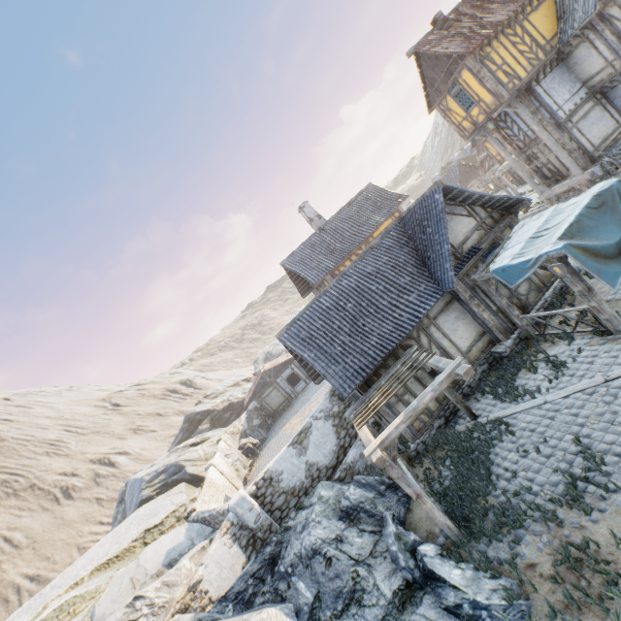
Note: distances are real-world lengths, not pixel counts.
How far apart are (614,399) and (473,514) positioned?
422 centimetres

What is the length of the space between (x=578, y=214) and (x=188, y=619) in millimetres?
14932

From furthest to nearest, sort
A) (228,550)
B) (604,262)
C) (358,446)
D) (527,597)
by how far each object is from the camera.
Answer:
(358,446), (228,550), (604,262), (527,597)

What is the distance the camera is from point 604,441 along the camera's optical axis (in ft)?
21.8

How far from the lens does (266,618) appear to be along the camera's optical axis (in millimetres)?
6973

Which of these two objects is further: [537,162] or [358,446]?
[537,162]

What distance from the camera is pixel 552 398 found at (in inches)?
333

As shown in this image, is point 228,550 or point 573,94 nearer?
point 228,550

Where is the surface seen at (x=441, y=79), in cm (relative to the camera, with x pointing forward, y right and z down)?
(1844, 775, -1374)

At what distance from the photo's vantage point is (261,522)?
11117 mm

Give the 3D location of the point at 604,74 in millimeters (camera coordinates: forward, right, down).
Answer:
(16047, 15169, -12211)

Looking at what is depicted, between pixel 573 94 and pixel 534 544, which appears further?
pixel 573 94

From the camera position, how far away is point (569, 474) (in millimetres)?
6438

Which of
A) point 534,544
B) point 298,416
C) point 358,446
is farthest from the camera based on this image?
point 298,416

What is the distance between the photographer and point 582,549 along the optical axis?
5465 mm

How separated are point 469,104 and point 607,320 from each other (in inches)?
620

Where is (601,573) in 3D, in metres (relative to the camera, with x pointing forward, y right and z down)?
(5.05, 4.72, 4.28)

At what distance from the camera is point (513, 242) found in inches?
417

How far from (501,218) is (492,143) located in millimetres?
11071

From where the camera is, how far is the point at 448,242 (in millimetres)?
10930

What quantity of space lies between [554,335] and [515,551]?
678 centimetres

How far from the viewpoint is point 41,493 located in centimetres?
4647

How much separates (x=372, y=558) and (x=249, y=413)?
25.2 m
